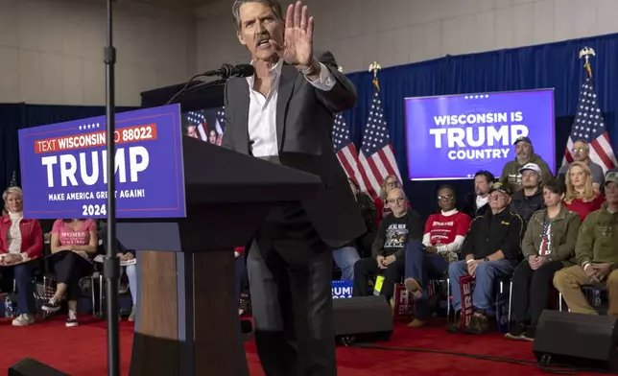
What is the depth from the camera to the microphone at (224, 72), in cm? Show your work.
Edges: (201, 73), (253, 73)
True size across the line of sight ≈ 13.8 cm
Size in the image = 253 - 201 = 52 px
Focal length ≈ 710 px
Distance from the camera = focal length * true size / size in the image = 710 * 13.8 / 52 = 188.4 cm
